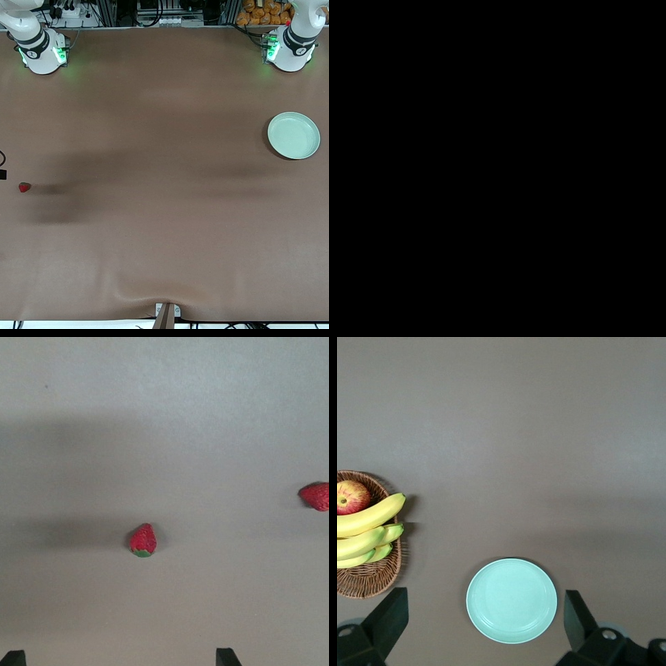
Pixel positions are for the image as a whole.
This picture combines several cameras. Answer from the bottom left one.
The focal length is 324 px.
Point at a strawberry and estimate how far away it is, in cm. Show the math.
Position in the image: (143, 539)
Endpoints: (142, 523), (142, 557)
Apparent size = 557 − 523 = 34 px
Real size ≈ 3.7 cm
Distance from the camera = focal length × real size ÷ apparent size = 324 × 3.7 ÷ 34 = 35.3 cm
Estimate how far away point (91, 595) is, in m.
0.403
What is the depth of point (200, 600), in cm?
40.9
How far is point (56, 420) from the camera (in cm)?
32.5
